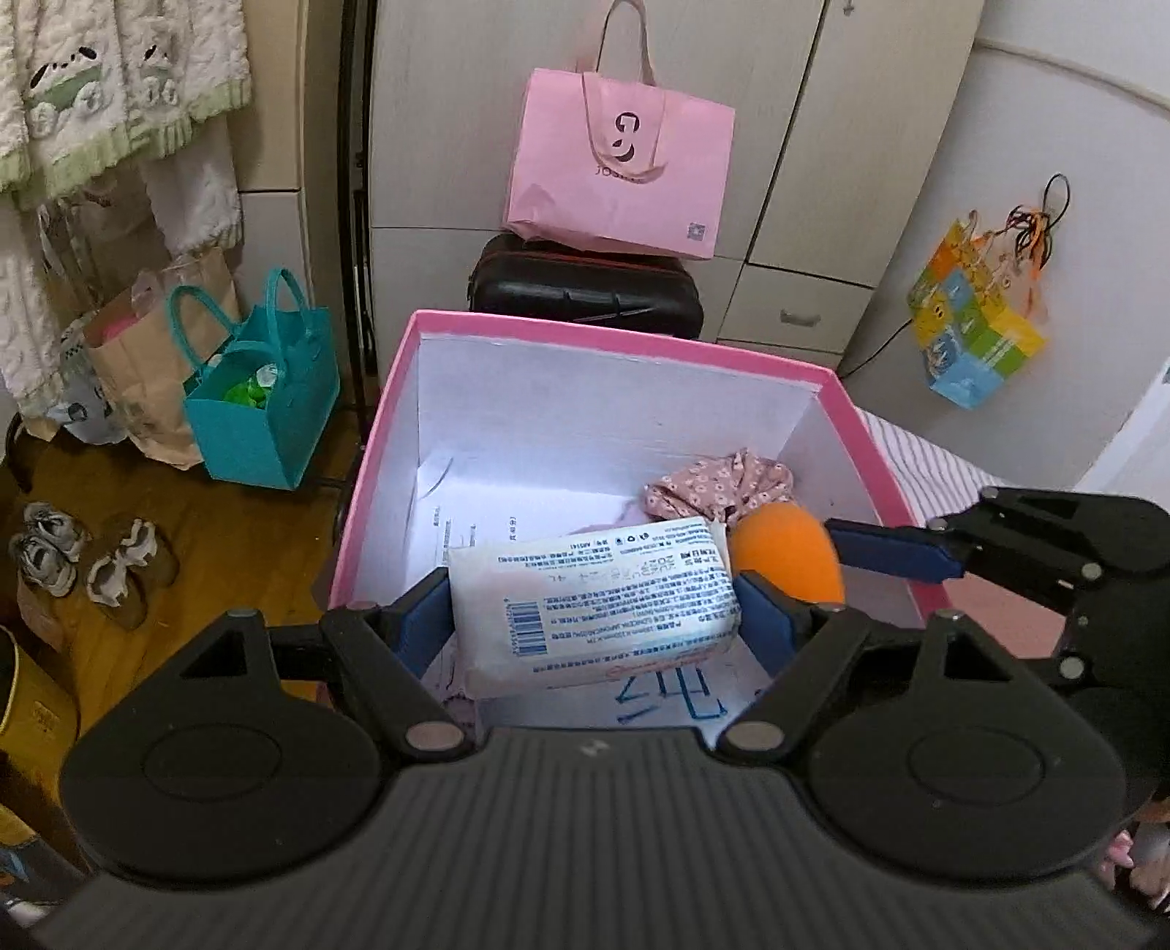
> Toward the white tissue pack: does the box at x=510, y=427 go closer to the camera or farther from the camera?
Closer.
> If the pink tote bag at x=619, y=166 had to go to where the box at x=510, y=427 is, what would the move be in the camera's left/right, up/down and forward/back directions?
8.1 cm left; 39.6 cm down; 44.1 cm back.
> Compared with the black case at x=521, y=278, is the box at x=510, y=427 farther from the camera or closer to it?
Closer.
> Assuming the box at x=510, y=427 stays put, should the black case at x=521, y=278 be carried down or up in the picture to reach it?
Down.
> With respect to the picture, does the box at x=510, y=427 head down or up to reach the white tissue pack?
Down.
